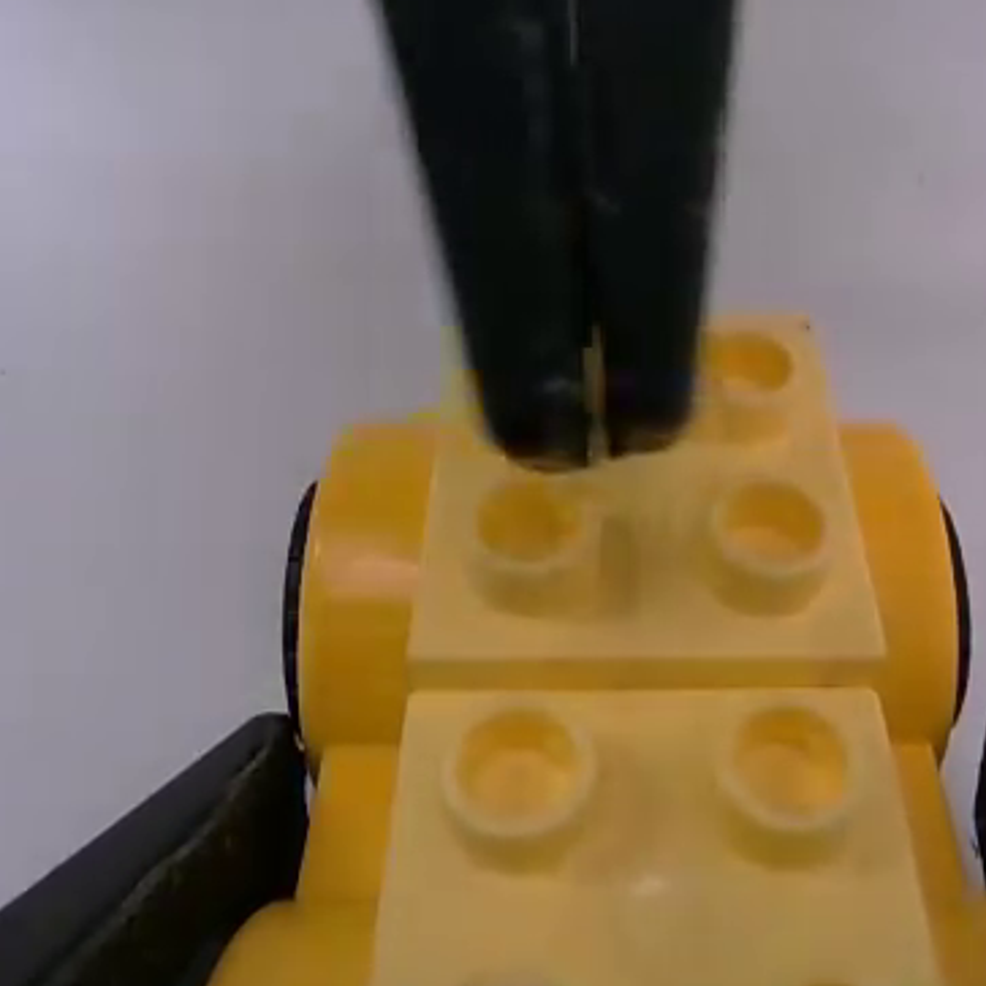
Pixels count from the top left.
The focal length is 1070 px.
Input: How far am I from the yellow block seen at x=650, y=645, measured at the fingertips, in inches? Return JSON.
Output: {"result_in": 1.0}
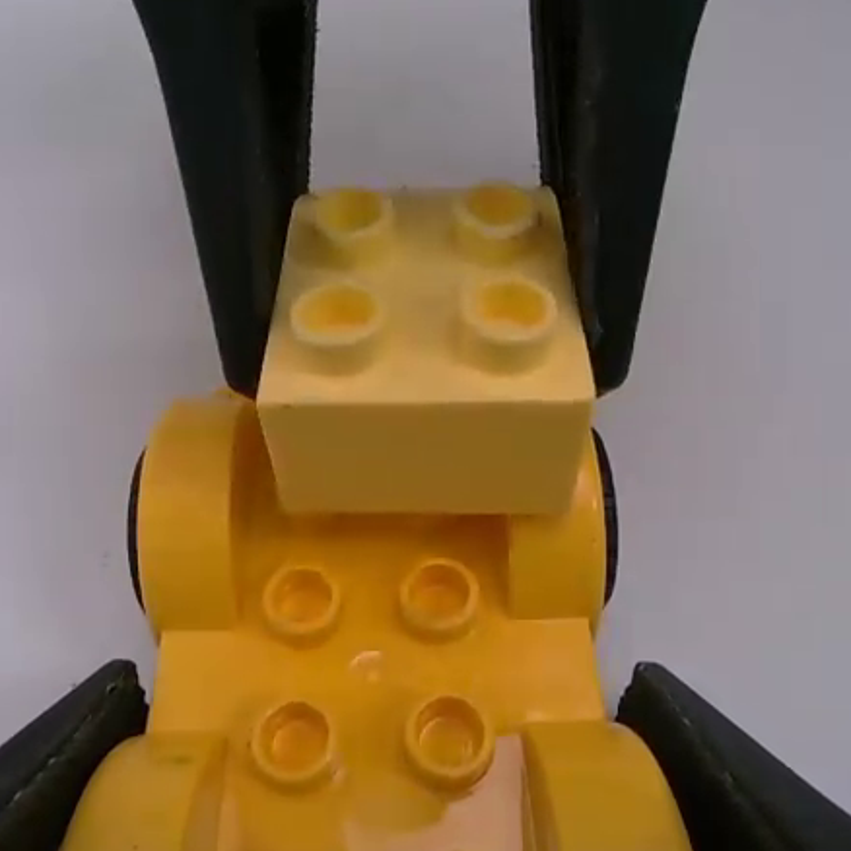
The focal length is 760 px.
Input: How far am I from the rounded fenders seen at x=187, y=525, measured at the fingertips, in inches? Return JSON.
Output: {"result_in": 1.3}
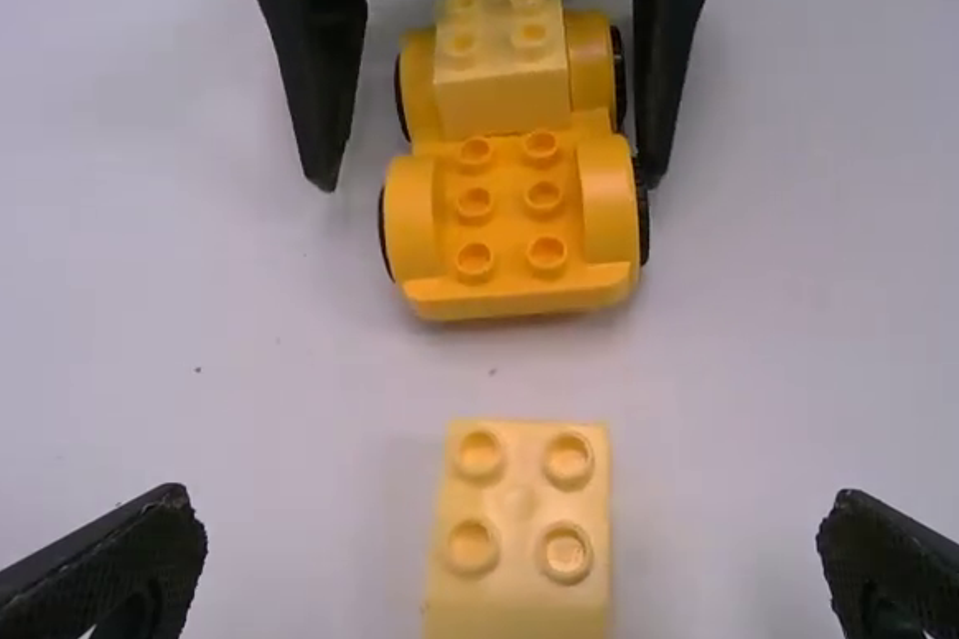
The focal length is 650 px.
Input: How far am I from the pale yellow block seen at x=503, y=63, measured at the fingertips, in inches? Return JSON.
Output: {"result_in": 4.1}
